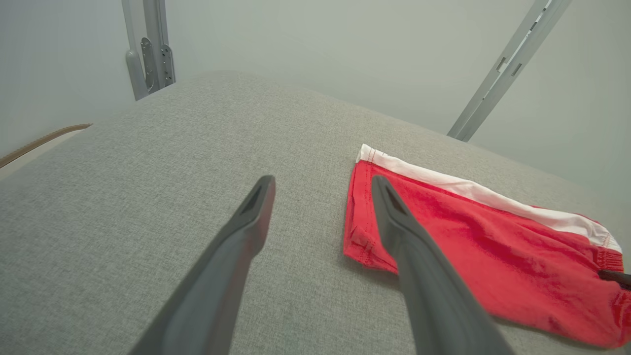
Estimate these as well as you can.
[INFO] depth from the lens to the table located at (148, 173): 22.9 cm
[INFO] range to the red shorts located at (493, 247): 24.1 cm
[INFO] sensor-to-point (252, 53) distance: 75.5 cm
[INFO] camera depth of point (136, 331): 14.8 cm
